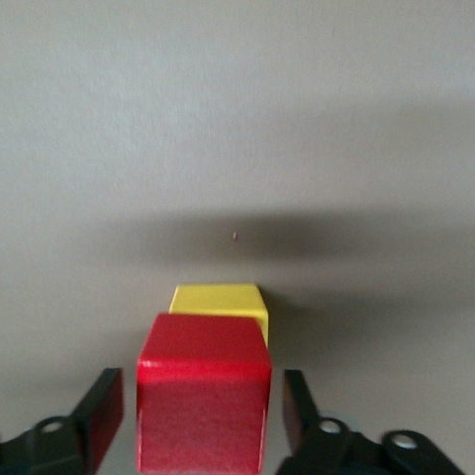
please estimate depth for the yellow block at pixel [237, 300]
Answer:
209 millimeters.
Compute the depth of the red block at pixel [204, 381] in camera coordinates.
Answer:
138 millimeters.
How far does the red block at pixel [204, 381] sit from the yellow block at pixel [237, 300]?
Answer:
75 millimeters.
